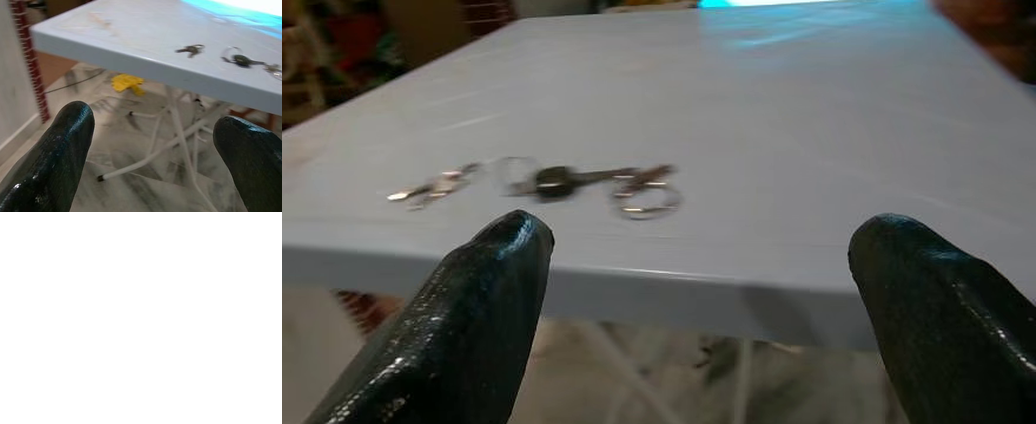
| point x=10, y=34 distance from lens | 838 mm |
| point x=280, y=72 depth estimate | 391 mm |
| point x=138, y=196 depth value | 889 mm |
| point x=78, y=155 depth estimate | 82 mm |
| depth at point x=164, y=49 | 398 mm |
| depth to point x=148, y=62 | 359 mm |
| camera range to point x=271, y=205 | 64 mm |
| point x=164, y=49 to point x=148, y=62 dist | 63 mm |
